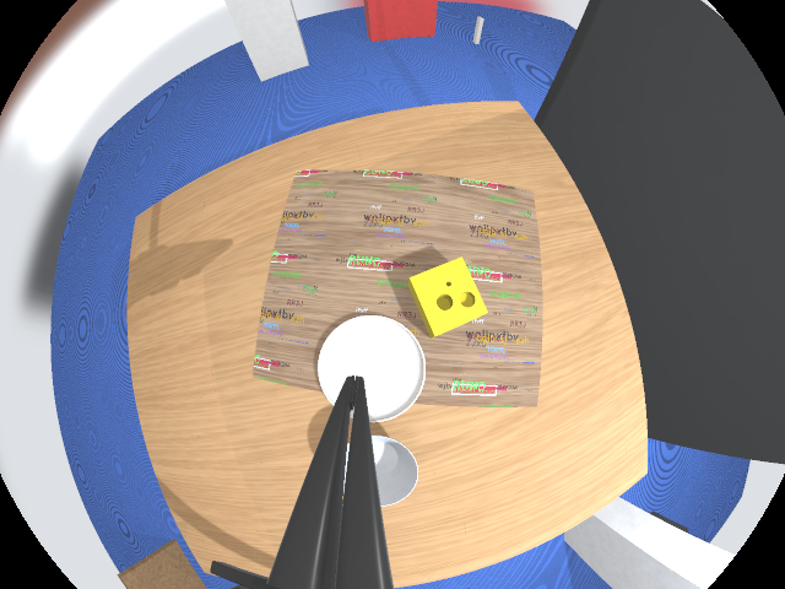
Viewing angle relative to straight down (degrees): 13
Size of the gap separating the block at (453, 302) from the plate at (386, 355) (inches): 0.8
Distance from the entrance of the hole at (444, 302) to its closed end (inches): 0.8
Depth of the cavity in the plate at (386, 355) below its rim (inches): 0.3
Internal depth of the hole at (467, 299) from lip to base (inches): 0.5
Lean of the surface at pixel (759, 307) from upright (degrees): 0
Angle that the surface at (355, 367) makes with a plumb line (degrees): 90
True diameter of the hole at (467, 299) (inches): 0.9
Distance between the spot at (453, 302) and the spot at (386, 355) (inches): 4.8
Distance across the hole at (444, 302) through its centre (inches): 0.9
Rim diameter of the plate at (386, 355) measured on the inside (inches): 6.0
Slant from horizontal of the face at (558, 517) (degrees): 0
